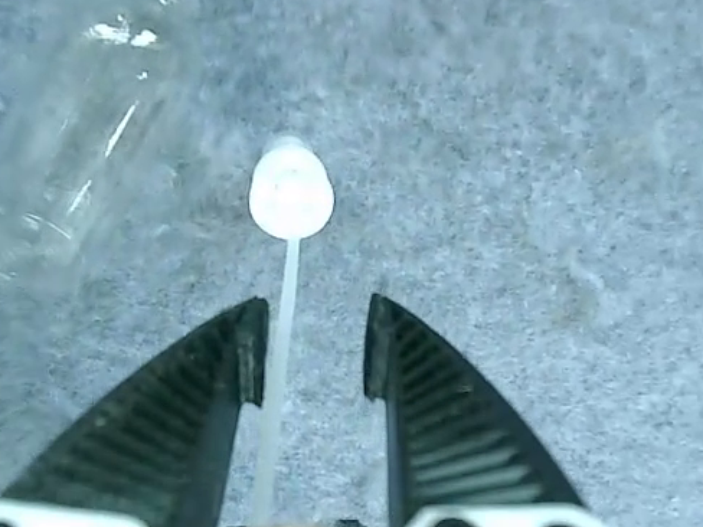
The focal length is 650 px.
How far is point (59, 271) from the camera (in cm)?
23.3
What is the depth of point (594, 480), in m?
0.262
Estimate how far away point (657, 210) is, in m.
0.218
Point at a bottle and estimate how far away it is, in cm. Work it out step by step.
Position in the image: (104, 100)
Opposite edges: (25, 80), (156, 153)
Span in pixels = sqrt((156 - 25)**2 + (153 - 80)**2) = 150 px
True span ~ 4.6 cm
Distance from the camera = focal length * true span / span in pixels = 650 * 4.6 / 150 = 19.9 cm
